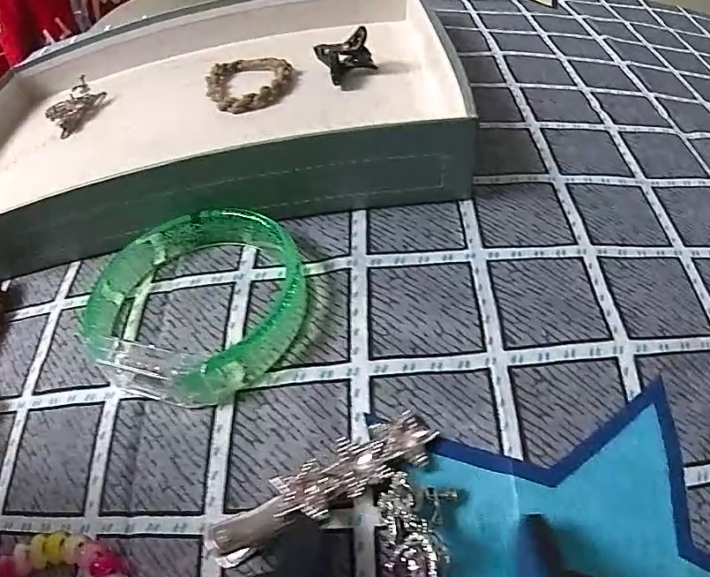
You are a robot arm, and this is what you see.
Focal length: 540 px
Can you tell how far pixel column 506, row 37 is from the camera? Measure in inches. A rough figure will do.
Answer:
12
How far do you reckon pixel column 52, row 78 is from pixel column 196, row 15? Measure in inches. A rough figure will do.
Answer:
5
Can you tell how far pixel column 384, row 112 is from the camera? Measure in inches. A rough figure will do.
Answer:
10
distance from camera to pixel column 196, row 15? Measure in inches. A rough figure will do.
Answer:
13
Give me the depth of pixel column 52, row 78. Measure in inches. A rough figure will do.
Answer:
13
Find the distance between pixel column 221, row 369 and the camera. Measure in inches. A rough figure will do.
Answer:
6
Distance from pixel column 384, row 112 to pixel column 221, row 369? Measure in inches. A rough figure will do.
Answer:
6
